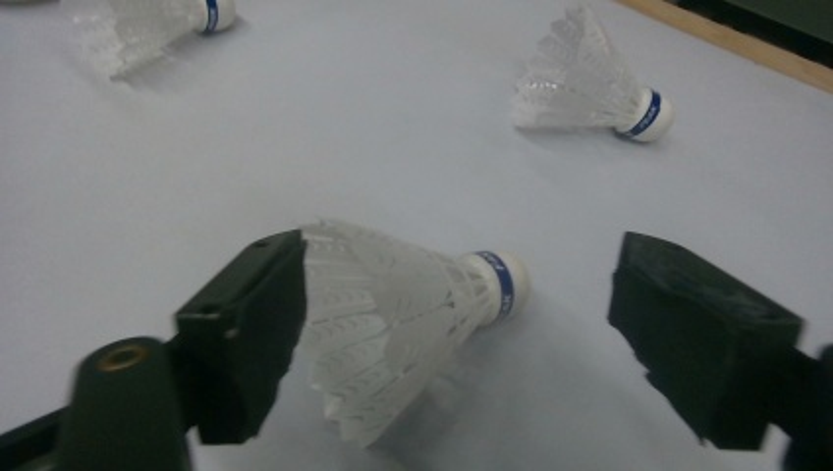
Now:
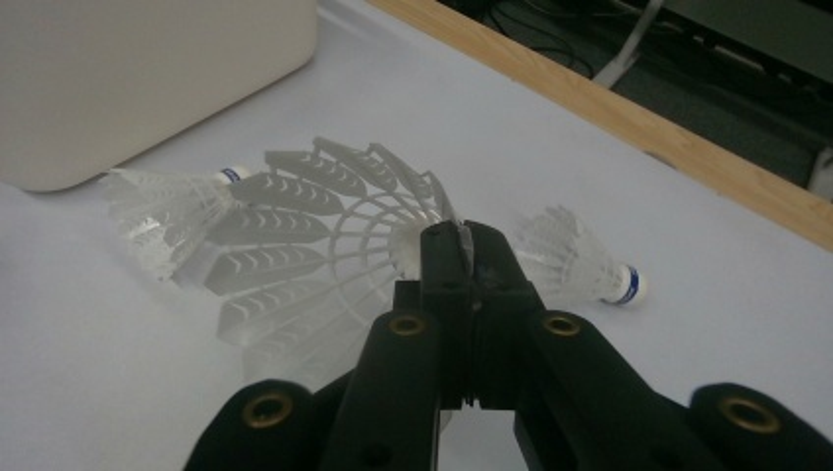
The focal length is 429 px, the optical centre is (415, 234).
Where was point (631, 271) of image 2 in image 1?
[653, 96]
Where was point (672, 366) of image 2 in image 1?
[702, 204]
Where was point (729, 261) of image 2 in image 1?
[769, 121]
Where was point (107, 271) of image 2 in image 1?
[56, 74]
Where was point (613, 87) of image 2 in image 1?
hidden
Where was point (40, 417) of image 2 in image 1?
out of view
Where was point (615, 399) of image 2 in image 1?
on the gripper
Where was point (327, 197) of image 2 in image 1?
out of view
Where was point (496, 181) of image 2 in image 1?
[498, 36]
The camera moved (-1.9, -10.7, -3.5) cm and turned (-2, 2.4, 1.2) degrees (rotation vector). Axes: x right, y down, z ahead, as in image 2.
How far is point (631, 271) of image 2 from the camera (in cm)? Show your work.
Same point in image 1: (653, 96)
Lens distortion: small
Corrected for the turn = (653, 96) rotated by (2, -2.4, -1.2) degrees = (630, 78)
Parallax in y = 78 - 271 = -193 px
Pixels from centre = 78 - 234 = -156 px
Depth = (focal length · move down - pixels from centre · move ahead) / parallax = (429 · (-10.7) - (-156) · (-3.5)) / (-193) = (-4590.3 - 546) / (-193) = -5136.3 / (-193) = 26.6 cm
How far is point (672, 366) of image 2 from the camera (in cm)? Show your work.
Same point in image 1: (702, 204)
Lens distortion: small
Corrected for the turn = (702, 204) rotated by (2, -2.4, -1.2) degrees = (677, 184)
Parallax in y = 184 - 366 = -182 px
Pixels from centre = 184 - 234 = -50 px
Depth = (focal length · move down - pixels from centre · move ahead) / parallax = (429 · (-10.7) - (-50) · (-3.5)) / (-182) = (-4590.3 - 175) / (-182) = -4765.3 / (-182) = 26.2 cm
